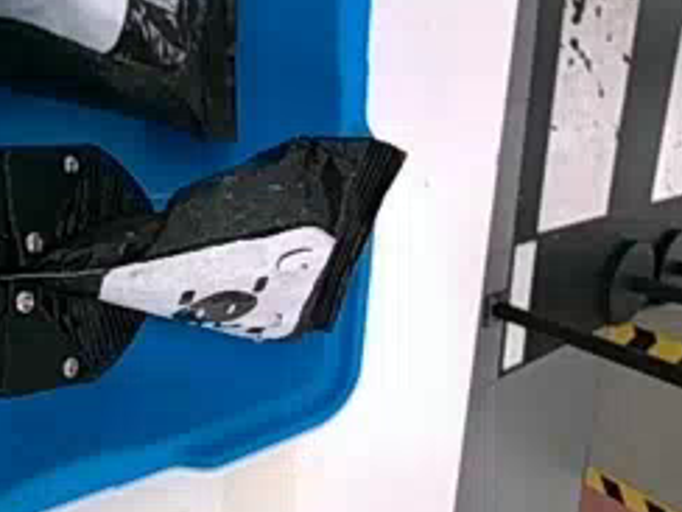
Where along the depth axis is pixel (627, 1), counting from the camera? I'd estimate 182.7 centimetres.
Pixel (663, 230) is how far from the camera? 240.9 centimetres, roughly.
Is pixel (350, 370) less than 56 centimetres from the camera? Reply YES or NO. YES
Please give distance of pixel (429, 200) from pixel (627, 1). ~181.5 centimetres
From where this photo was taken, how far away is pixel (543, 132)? Around 172.7 centimetres.
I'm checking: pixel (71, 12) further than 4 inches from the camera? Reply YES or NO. YES
